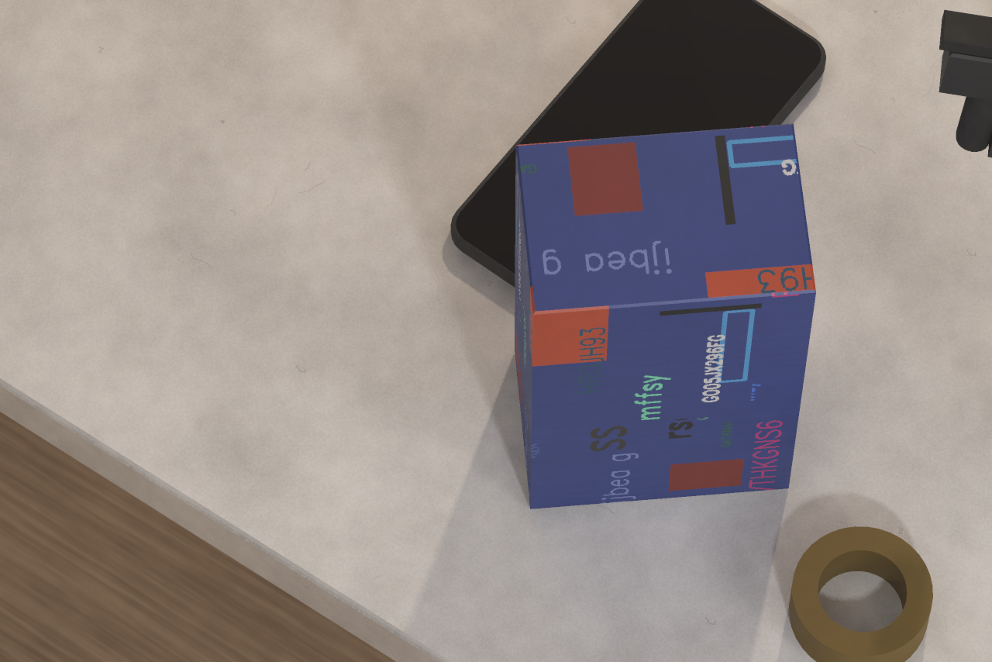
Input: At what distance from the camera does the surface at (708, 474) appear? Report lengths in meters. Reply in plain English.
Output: From the look of it, the surface at (708, 474) is 1.60 meters from the camera.
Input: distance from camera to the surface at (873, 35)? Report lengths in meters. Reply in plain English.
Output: The surface at (873, 35) has a depth from the camera of 1.70 meters.
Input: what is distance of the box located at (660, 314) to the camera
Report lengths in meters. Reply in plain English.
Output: The range from the camera to the box located at (660, 314) is 1.48 meters.
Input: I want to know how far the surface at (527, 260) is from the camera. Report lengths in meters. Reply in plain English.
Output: From the viewpoint of this photo, the surface at (527, 260) is 1.48 meters away.
